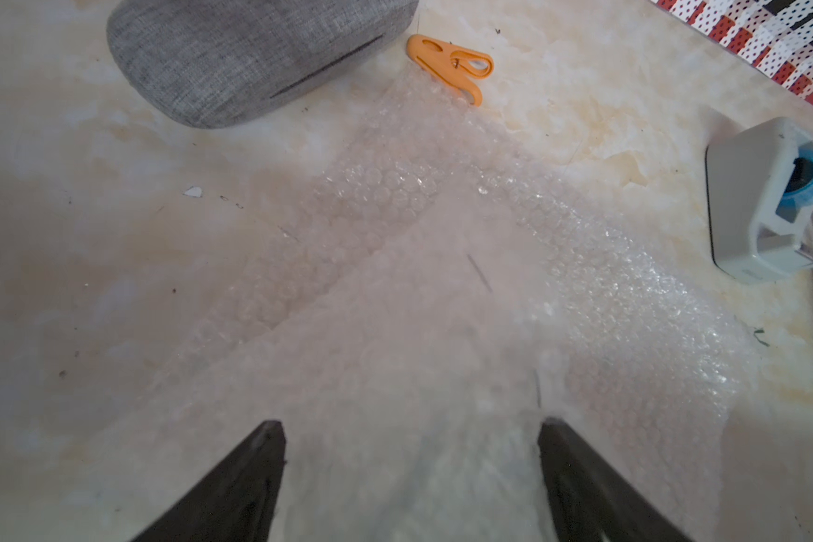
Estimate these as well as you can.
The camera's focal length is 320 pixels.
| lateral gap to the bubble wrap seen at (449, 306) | 1in to the right |
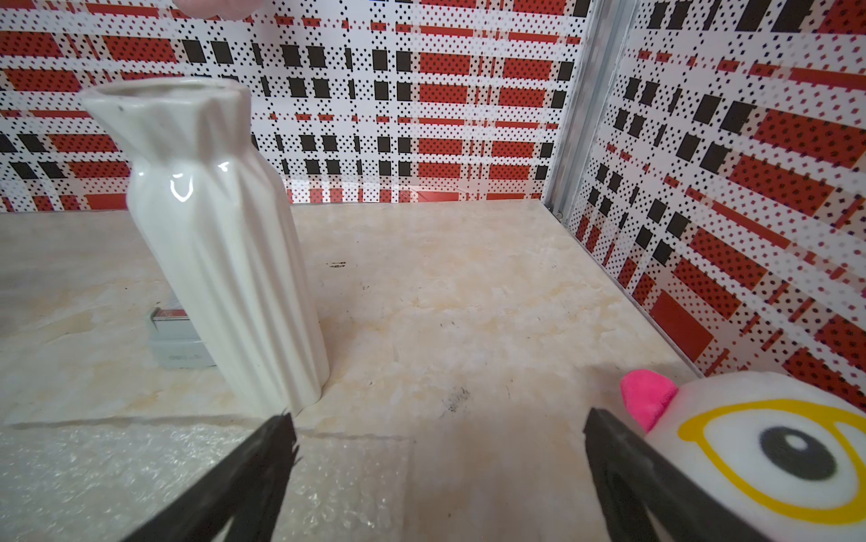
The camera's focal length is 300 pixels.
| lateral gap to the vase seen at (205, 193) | 4in to the left |
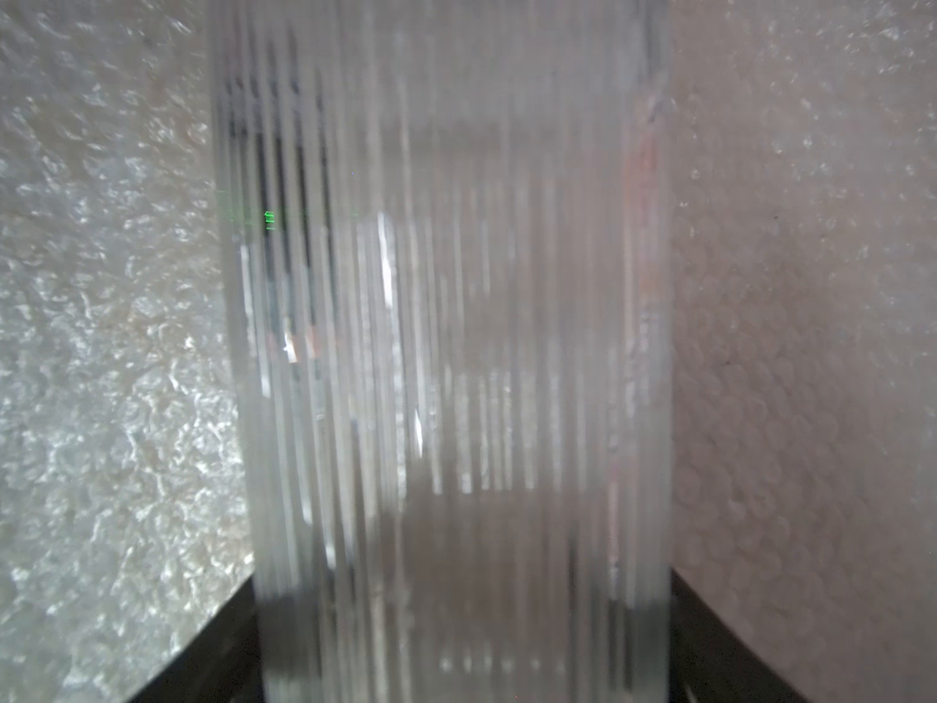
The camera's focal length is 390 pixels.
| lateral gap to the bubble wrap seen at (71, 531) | 4in to the left |
